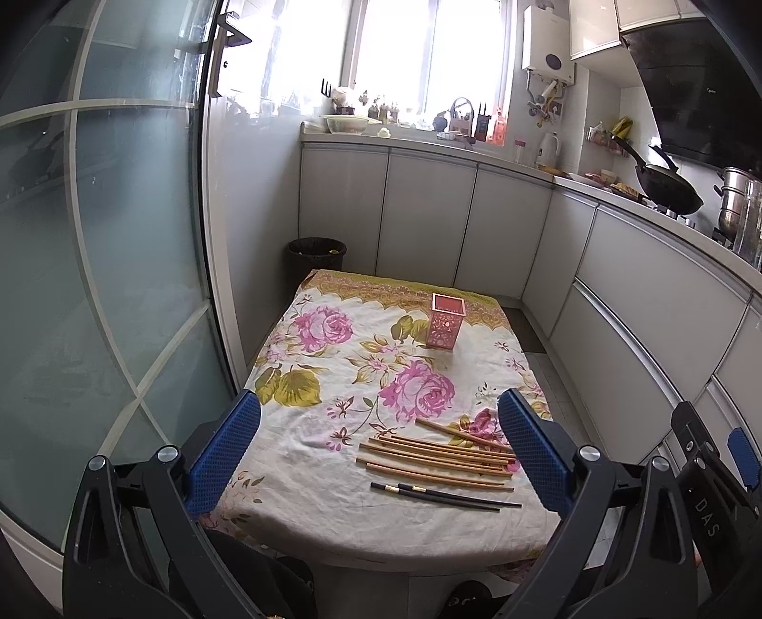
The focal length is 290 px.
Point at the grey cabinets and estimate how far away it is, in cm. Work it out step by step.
Location: (429, 214)
Edge pixels: (383, 213), (466, 226)
Apparent span = √((466 − 383)² + (226 − 213)²) = 84 px
Actual span ≈ 39.9 cm
Distance = focal length × actual span / apparent span = 290 × 39.9 / 84 = 137.8 cm
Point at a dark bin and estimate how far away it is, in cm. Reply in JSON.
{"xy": [315, 260], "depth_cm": 111.9}
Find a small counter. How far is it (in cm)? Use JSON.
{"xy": [305, 534], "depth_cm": 29.2}
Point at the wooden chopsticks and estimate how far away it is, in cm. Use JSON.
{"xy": [434, 452], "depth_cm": 43.5}
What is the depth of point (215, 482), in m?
0.070
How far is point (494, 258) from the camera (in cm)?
140.3
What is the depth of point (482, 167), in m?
1.168
